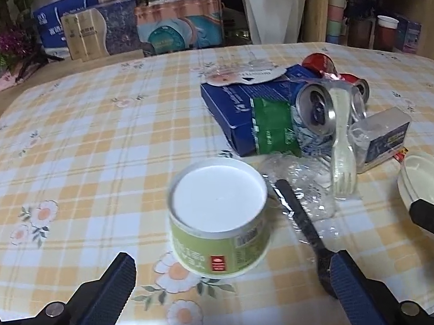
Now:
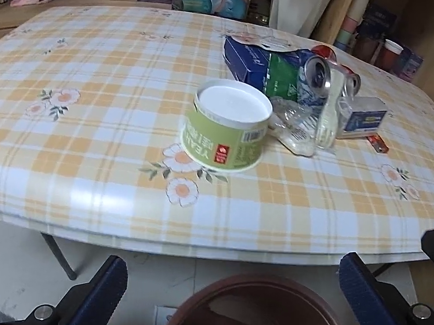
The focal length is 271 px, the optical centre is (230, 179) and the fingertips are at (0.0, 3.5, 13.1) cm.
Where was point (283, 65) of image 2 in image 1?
[271, 107]
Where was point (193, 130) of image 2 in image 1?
[178, 242]
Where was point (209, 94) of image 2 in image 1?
[186, 187]
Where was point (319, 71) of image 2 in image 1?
[316, 102]
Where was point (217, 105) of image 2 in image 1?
[196, 209]
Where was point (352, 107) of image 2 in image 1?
[369, 133]
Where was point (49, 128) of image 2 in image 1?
[36, 259]
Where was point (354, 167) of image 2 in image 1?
[387, 207]
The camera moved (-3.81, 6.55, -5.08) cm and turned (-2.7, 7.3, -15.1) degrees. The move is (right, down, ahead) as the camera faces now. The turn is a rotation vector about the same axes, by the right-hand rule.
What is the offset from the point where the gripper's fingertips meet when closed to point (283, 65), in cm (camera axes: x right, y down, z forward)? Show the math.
Same point in image 1: (271, 107)
Lens distortion: too large to triangulate
Depth by eye ~ 30.0 cm
Right of the camera ~ 6.2 cm
Down from the camera ~ -13.7 cm
From the fingertips = (right, down, depth) - fingertips = (6.2, -13.7, 30.0) - (0.0, 3.5, 13.1) = (6.2, -17.2, 16.9) cm
Between the fingers? no
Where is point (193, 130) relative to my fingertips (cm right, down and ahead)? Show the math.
Same point in image 1: (178, 242)
Lens distortion: small
Without the rotation = (178, 242) rotated by (2.7, -7.3, 15.1) degrees = (129, 210)
Parallax in y = 210 - 130 = 80 px
Pixels from centre = 210 - 179 = 31 px
Depth = (focal length * move down - pixels from centre * move ahead) / parallax = (271 * 6.55 - 31 * (-5.08)) / 80 = (1775.05 - (-157.48)) / 80 = 1932.53 / 80 = 24.2 cm
Right of the camera ~ -3.4 cm
Down from the camera ~ -4.5 cm
From the fingertips = (right, down, depth) - fingertips = (-3.4, -4.5, 24.2) - (0.0, 3.5, 13.1) = (-3.4, -8.0, 11.1) cm
Between the fingers? no
